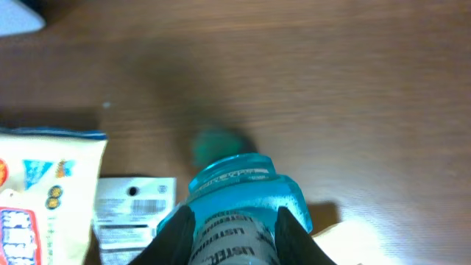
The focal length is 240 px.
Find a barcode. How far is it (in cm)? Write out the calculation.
Location: (143, 206)
Opposite edges: (131, 207), (165, 207)
Apparent size = 165 - 131 = 34 px
Real size ≈ 3.2 cm
Distance = focal length * real size / apparent size = 240 * 3.2 / 34 = 22.6 cm
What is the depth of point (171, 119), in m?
0.24
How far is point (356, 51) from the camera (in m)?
0.23
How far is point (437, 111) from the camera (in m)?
0.24
